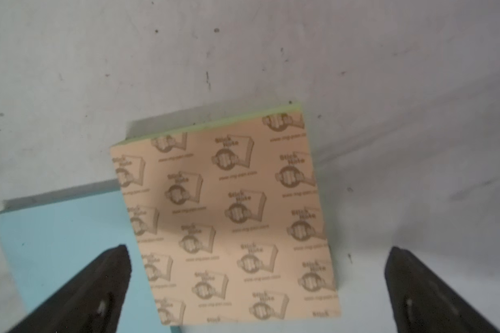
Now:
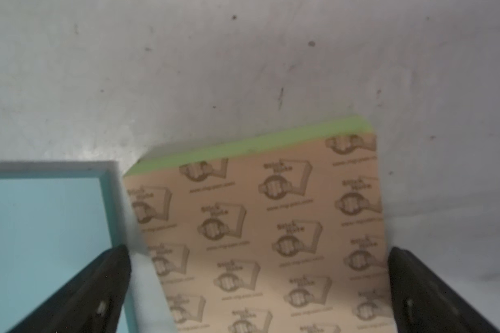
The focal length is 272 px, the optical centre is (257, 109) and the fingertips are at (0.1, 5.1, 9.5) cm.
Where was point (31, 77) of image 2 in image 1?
[41, 120]
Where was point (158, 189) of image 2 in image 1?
[135, 158]
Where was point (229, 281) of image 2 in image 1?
[191, 243]
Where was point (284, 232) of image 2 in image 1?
[234, 200]
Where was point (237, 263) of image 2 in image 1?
[197, 226]
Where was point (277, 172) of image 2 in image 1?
[226, 146]
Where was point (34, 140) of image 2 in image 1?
[53, 168]
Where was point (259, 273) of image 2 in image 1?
[215, 237]
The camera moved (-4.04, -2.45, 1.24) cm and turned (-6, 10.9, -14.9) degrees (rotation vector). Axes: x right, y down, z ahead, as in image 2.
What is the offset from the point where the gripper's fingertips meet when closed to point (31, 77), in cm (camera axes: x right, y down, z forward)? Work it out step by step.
Match in image 1: (41, 120)
Lens distortion: small
Corrected for the turn = (41, 120) rotated by (6, -10.9, 14.9) degrees = (-54, 15)
Shift in x = -54 - 31 = -85 px
Pixels from centre = -54 - 257 = -311 px
Depth = (focal length × move right - pixels from centre × move ahead) / shift = (272 × (-4.04) - (-311) × 1.24) / (-85) = (-1098.88 - (-385.64)) / (-85) = -713.24 / (-85) = 8.4 cm
Right of the camera = (x - centre x) × depth / focal length = (31 - 257) × 8.4 / 272 = -7.0 cm
Down from the camera = (y - centre y) × depth / focal length = (77 - 109) × 8.4 / 272 = -1.0 cm
Offset = (right, down, depth) - fingertips = (-7.0, -1.0, 8.4) - (0.1, 5.1, 9.5) = (-7.1, -6.1, -1.1) cm
Would the fingertips close on that exact spot? no
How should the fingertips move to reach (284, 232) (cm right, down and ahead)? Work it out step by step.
Match in image 1: (234, 200)
Lens distortion: small
Corrected for the turn = (234, 200) rotated by (6, -10.9, 14.9) degrees = (163, 157)
Shift in x = 163 - 284 = -121 px
Pixels from centre = 163 - 257 = -94 px
Depth = (focal length × move right - pixels from centre × move ahead) / shift = (272 × (-4.04) - (-94) × 1.24) / (-121) = (-1098.88 - (-116.56)) / (-121) = -982.32 / (-121) = 8.1 cm
Right of the camera ≈ 0.8 cm
Down from the camera ≈ 3.4 cm
Offset = (right, down, depth) - fingertips = (0.8, 3.4, 8.1) - (0.1, 5.1, 9.5) = (0.7, -1.7, -1.4) cm
Would the fingertips close on that exact spot? no
